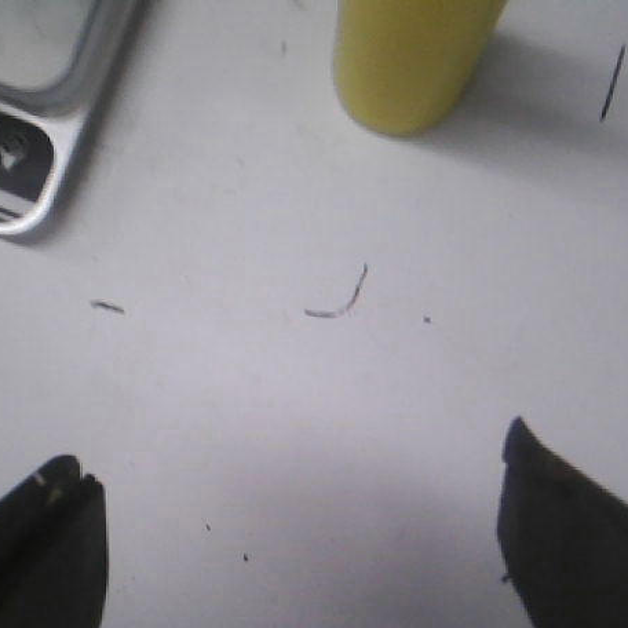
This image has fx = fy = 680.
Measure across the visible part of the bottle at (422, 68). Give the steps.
Physical size ≈ 6.1 cm
Edge pixels: (333, 68), (474, 68)
Size in the image = 474 - 333 = 141 px
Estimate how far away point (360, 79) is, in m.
0.291
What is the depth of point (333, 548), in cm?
29.7
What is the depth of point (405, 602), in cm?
29.3
